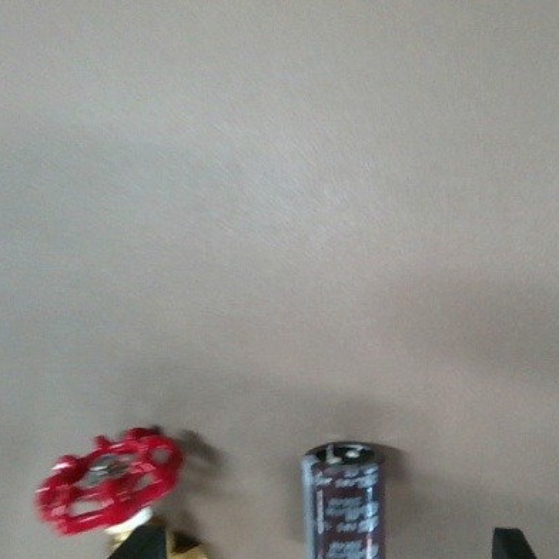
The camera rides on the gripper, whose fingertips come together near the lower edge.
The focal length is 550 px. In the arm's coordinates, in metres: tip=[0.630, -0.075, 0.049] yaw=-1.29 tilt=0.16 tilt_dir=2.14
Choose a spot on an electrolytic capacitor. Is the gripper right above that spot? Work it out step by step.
Electrolytic capacitor: at (344, 516)
Where the gripper would land: (347, 516)
Offset right in the picture ≈ -0.001 m
Offset up in the picture ≈ -0.001 m
Picture right, in the arm's axes = (cos(yaw), sin(yaw)) = (cos(-1.29), sin(-1.29)) = (0.277, -0.961)
Picture up, in the arm's axes = (-sin(yaw), cos(yaw)) = (0.961, 0.277)
Move = offset right × picture right + offset up × picture up = -0.001 × (0.277, -0.961) + (-0.001) × (0.961, 0.277) = (-0.001, 0.001) m
New position = tip + move = (0.630, -0.075) + (-0.001, 0.001) = (0.629, -0.074) m
Length of the move = √((-0.001)² + 0.001²) = 0.001 m
Lined up (within 0.02 m)? 0.001 < 0.02, so yes
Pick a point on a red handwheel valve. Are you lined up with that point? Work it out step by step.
Red handwheel valve: at (117, 492)
Where the gripper would land: (347, 516)
Offset right in the picture ≈ -0.078 m
Offset up in the picture ≈ 0.010 m
Picture right, in the arm's axes = (cos(yaw), sin(yaw)) = (cos(-1.29), sin(-1.29)) = (0.277, -0.961)
Picture up, in the arm's axes = (-sin(yaw), cos(yaw)) = (0.961, 0.277)
Move = offset right × picture right + offset up × picture up = -0.078 × (0.277, -0.961) + 0.010 × (0.961, 0.277) = (-0.012, 0.078) m
New position = tip + move = (0.630, -0.075) + (-0.012, 0.078) = (0.618, 0.003) m
Length of the move = √((-0.012)² + 0.078²) = 0.079 m
Lined up (within 0.02 m)? 0.079 ≥ 0.02, so no
